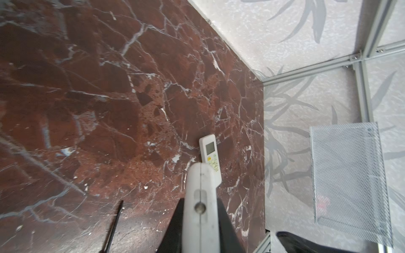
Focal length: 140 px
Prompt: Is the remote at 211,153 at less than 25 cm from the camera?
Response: no

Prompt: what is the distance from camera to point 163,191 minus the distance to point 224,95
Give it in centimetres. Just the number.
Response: -18.9

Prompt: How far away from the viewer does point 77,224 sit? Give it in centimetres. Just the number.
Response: 18.2

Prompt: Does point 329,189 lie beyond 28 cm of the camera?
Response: yes

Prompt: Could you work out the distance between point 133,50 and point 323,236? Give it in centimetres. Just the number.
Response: 89.2

